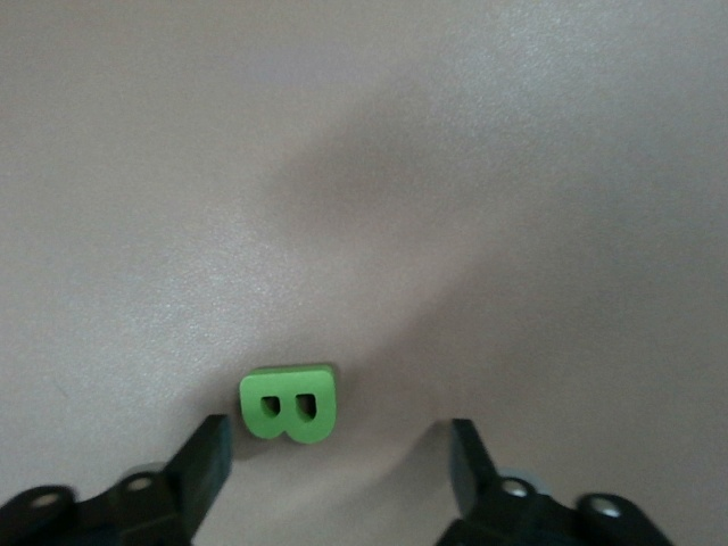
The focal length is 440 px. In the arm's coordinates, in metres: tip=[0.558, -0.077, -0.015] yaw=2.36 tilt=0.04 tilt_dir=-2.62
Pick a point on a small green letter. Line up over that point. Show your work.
Small green letter: at (287, 398)
Spot straight below the gripper: (339, 444)
Offset right in the picture ~ -0.016 m
Offset up in the picture ~ 0.023 m
Picture right, in the arm's axes = (cos(yaw), sin(yaw)) = (cos(2.36), sin(2.36)) = (-0.710, 0.704)
Picture up, in the arm's axes = (-sin(yaw), cos(yaw)) = (-0.704, -0.710)
Move = offset right * picture right + offset up * picture up = -0.016 * (-0.710, 0.704) + 0.023 * (-0.704, -0.710) = (-0.005, -0.028) m
Target = tip + move = (0.558, -0.077) + (-0.005, -0.028) = (0.553, -0.105) m
Distance to move = sqrt((-0.005)**2 + (-0.028)**2) = 0.028 m
Lined up before moving (within 0.02 m)? 0.028 >= 0.02, so no
